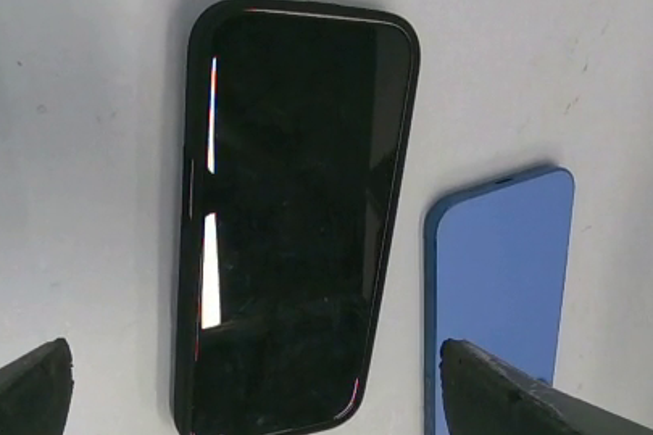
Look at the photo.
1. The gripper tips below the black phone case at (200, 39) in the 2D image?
Yes.
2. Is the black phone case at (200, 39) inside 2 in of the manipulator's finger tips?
No.
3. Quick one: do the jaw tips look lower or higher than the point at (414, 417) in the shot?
Higher.
